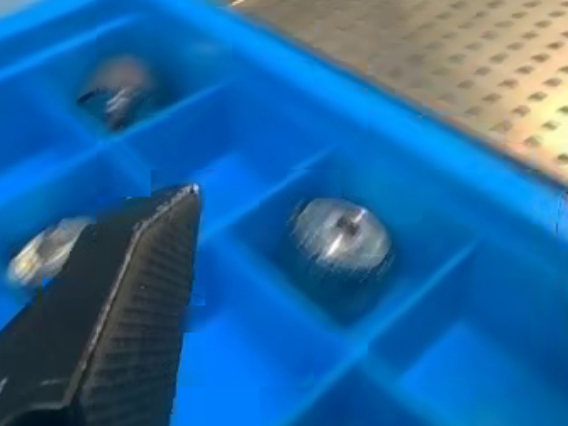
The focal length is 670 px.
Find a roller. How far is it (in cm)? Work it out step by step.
Location: (341, 236)
Edge pixels: (292, 237), (390, 237)
Span in pixels = 390 − 292 = 98 px
Physical span ≈ 3.1 cm
Distance = focal length × physical span / span in pixels = 670 × 3.1 / 98 = 21.2 cm
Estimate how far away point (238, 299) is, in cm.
20.1
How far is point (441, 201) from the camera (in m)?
0.200
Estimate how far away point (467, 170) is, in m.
0.194
